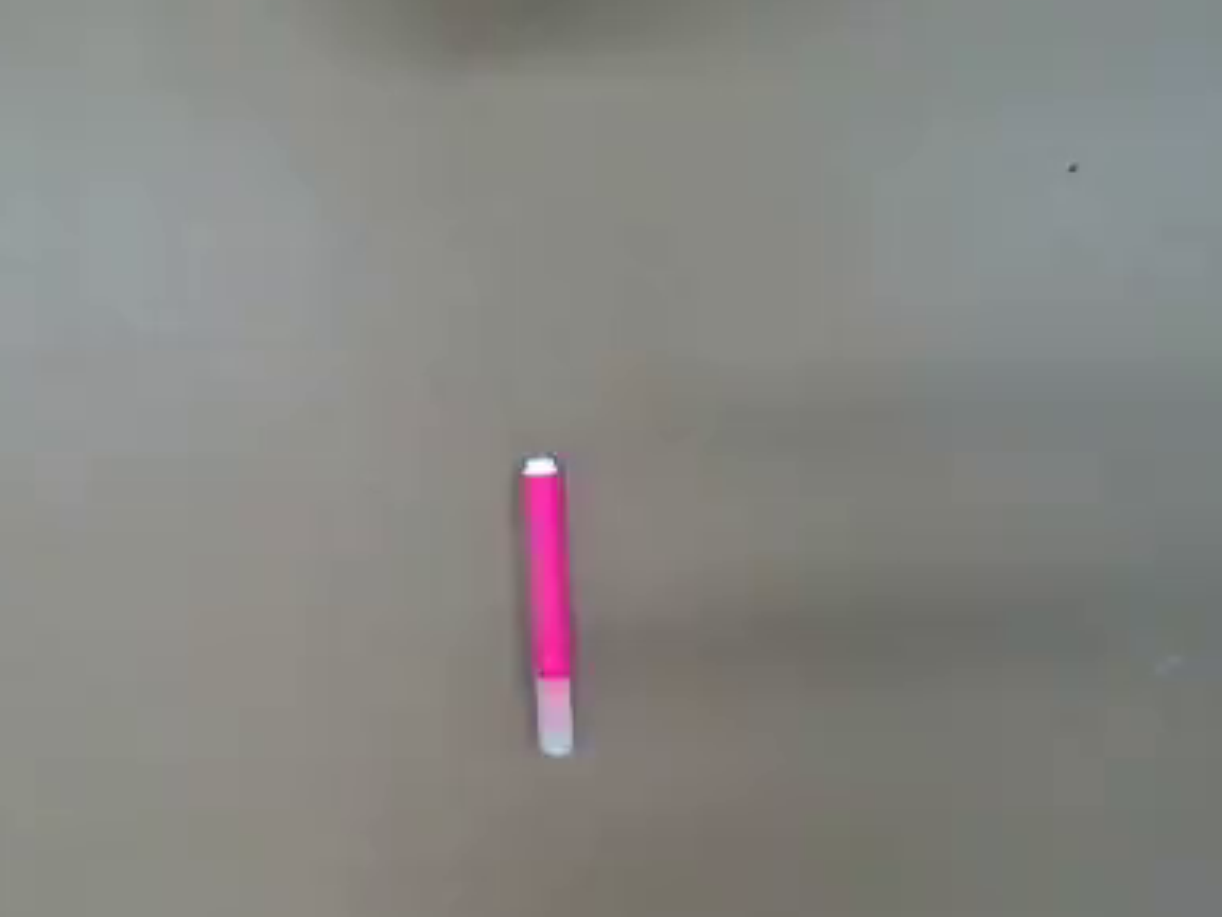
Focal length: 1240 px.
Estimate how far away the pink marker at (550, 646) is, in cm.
55.8
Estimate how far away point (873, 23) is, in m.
0.50
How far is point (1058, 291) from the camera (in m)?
0.52
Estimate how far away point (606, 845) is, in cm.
57.9
